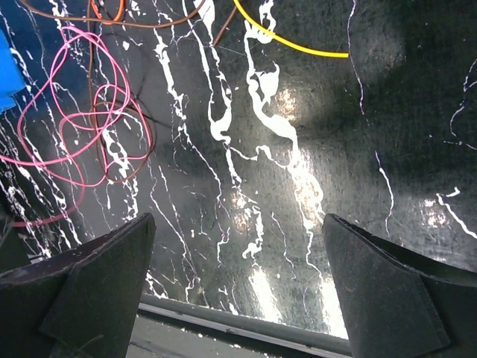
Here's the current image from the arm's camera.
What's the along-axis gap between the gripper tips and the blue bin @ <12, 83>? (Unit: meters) It's 0.197 meters.
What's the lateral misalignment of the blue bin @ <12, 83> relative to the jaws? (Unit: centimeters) About 24.1 centimeters left.
